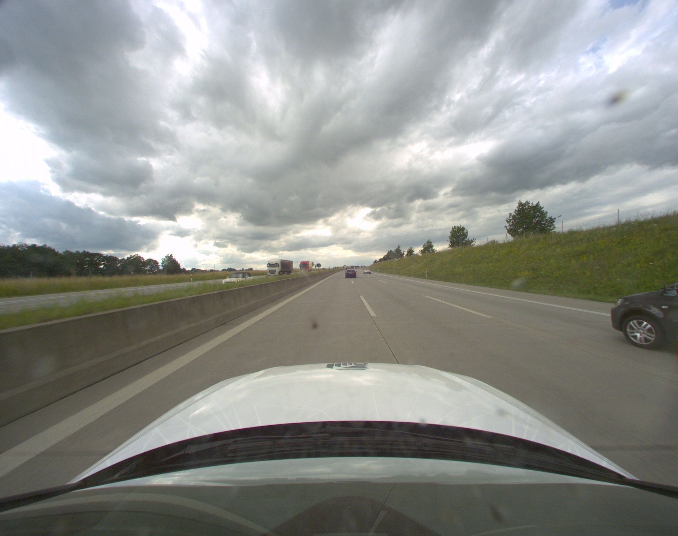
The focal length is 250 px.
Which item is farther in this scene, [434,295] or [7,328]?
[434,295]

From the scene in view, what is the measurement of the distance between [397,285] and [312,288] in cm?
727

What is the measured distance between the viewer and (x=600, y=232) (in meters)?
22.6

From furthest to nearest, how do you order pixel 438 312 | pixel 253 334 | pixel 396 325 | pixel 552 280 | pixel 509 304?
pixel 552 280 > pixel 509 304 > pixel 438 312 > pixel 396 325 > pixel 253 334

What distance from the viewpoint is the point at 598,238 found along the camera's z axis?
21.8 m

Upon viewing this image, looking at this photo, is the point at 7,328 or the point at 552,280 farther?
the point at 552,280

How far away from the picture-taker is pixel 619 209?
21899 mm

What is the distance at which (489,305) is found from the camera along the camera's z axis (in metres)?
10.1

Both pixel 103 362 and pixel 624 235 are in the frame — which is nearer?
pixel 103 362

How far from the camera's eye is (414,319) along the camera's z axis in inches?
295

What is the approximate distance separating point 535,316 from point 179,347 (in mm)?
9473

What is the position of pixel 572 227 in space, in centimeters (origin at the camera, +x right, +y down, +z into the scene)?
(2385, -406, 2647)

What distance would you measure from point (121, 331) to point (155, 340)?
2.23ft

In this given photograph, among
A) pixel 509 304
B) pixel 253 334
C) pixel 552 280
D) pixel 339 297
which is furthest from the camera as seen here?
pixel 552 280

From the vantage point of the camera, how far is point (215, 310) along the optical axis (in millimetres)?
6979

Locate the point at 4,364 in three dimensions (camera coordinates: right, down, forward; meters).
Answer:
(-3.52, 1.00, 2.63)

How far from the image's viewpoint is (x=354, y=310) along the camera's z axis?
913 centimetres

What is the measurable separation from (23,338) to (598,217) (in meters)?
34.9

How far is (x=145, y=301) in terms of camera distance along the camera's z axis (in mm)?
4967

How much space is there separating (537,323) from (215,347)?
796 cm

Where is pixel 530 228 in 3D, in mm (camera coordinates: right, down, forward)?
(27093, -5500, 36850)

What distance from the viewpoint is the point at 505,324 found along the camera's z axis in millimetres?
6715

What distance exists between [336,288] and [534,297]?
40.5 feet
